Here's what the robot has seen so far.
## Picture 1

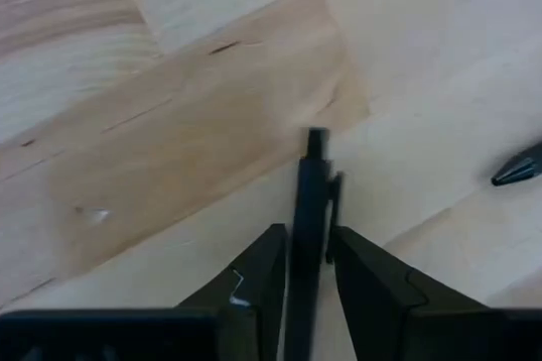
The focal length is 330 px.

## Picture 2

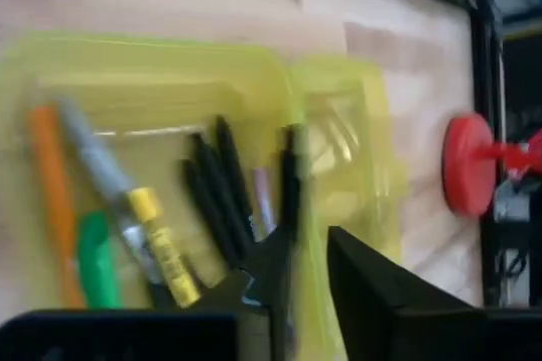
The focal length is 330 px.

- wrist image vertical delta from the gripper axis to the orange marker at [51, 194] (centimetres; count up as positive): 0.5
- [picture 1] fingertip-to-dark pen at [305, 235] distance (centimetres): 1.0
